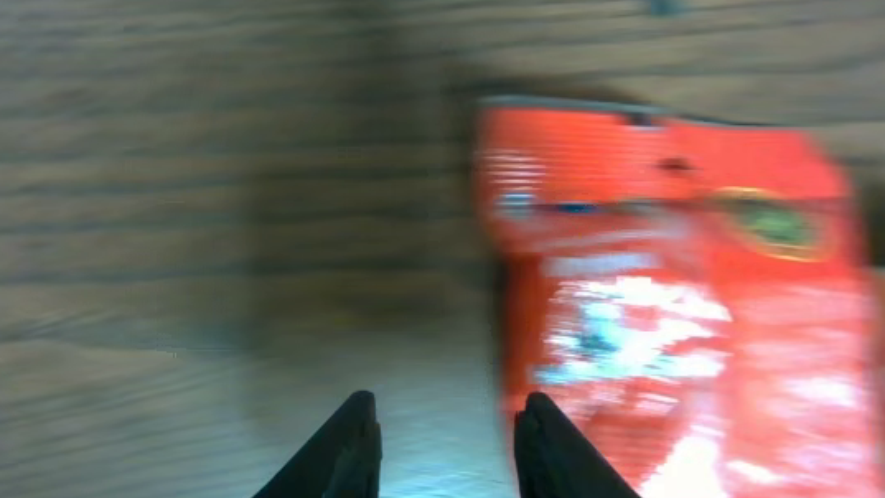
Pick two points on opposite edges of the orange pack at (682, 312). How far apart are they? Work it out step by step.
Actual size: about 9.8 cm
Endpoints: (507, 328), (868, 297)
Size in pixels = sqrt((868 - 507)^2 + (328 - 297)^2) = 362 px
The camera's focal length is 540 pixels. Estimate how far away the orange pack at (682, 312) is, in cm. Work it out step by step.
Distance = focal length * actual size / size in pixels = 540 * 9.8 / 362 = 14.6 cm
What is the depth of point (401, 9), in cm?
16.4
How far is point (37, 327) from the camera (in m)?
0.141
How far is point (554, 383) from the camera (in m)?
0.138
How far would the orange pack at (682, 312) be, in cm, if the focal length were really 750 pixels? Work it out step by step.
Distance = focal length * actual size / size in pixels = 750 * 9.8 / 362 = 20.3 cm
